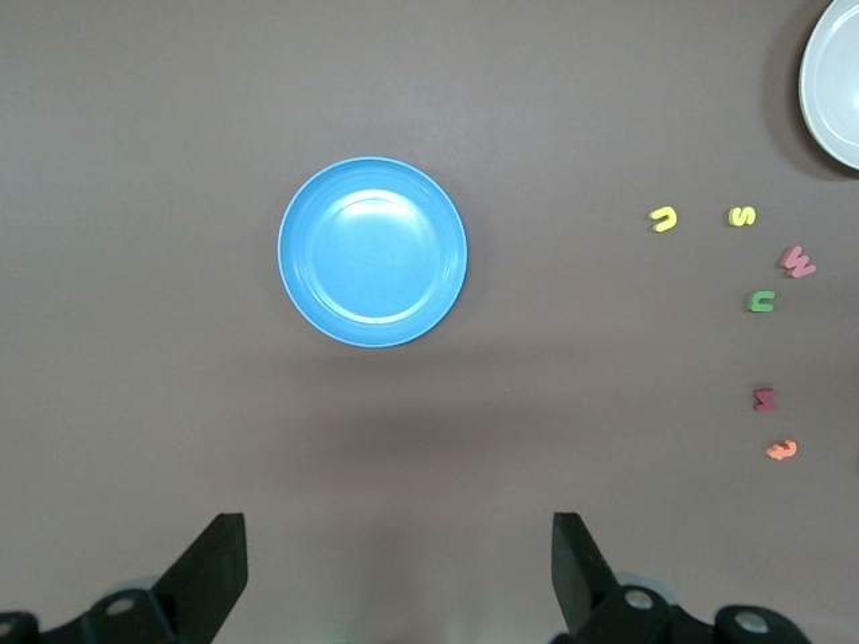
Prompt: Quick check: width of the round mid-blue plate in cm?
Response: Approx. 19.7 centimetres

